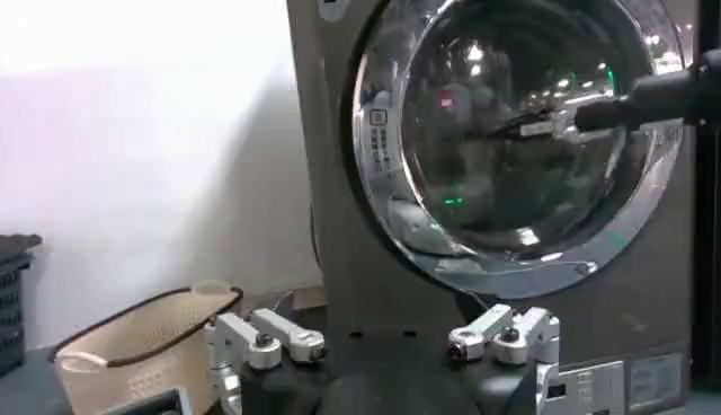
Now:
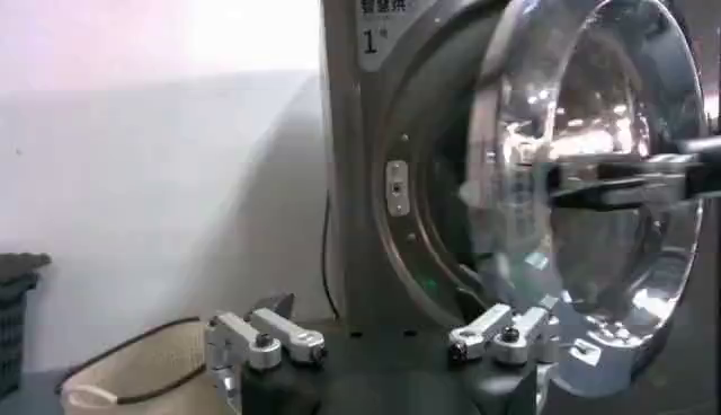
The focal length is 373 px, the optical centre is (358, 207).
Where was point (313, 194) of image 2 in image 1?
[300, 163]
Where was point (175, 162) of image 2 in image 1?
[158, 136]
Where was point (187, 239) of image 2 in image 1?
[176, 212]
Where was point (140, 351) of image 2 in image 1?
[132, 320]
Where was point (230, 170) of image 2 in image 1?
[214, 142]
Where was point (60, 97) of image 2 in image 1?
[33, 72]
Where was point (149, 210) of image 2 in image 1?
[135, 185]
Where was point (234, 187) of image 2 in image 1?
[220, 159]
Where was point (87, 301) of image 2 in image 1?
[81, 277]
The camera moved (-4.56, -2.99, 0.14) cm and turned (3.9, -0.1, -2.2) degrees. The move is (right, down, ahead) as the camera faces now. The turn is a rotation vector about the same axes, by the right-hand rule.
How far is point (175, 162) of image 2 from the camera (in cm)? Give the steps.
In image 1: (158, 136)
Lens distortion: small
With the camera's turn undone = (158, 136) rotated by (-3.9, 0.1, 2.2) degrees = (163, 155)
Disparity in x = 163 - 175 = -12 px
Pixels from centre = 163 - 358 = -195 px
Depth = (focal length * move right - pixels from centre * move ahead) / disparity = (373 * (-4.56) - (-195) * 0.14) / (-12) = (-1700.88 - (-27.3)) / (-12) = -1673.58 / (-12) = 139.5 cm
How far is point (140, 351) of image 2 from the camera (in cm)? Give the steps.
In image 1: (132, 320)
Lens distortion: small
With the camera's turn undone = (132, 320) rotated by (-3.9, 0.1, 2.2) degrees = (123, 339)
Disparity in x = 123 - 140 = -17 px
Pixels from centre = 123 - 358 = -235 px
Depth = (focal length * move right - pixels from centre * move ahead) / disparity = (373 * (-4.56) - (-235) * 0.14) / (-17) = (-1700.88 - (-32.9)) / (-17) = -1667.98 / (-17) = 98.1 cm
